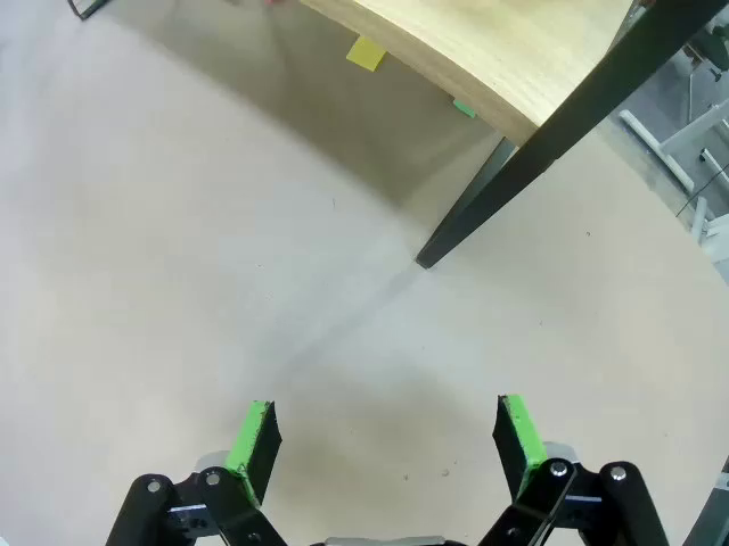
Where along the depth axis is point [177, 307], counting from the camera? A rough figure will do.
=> Measured from the camera, point [177, 307] is 25 centimeters away.
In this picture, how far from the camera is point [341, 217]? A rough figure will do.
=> Point [341, 217] appears at a camera distance of 27 centimeters.
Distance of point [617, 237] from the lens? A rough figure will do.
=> The estimated depth of point [617, 237] from the camera is 29 centimeters.
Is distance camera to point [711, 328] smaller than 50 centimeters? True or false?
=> true
